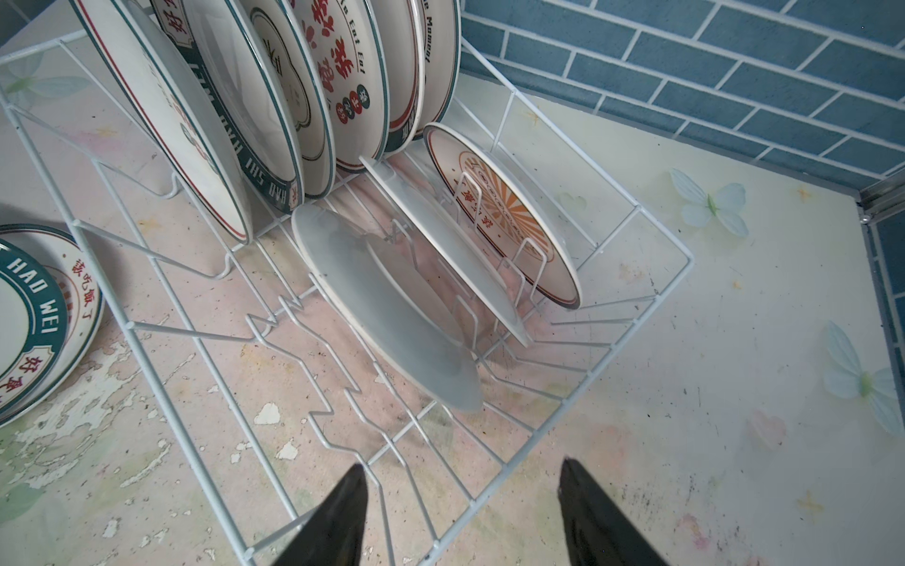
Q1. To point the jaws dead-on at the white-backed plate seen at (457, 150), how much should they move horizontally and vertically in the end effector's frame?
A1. right by 0.001 m, up by 0.072 m

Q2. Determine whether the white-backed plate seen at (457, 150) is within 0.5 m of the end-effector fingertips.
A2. yes

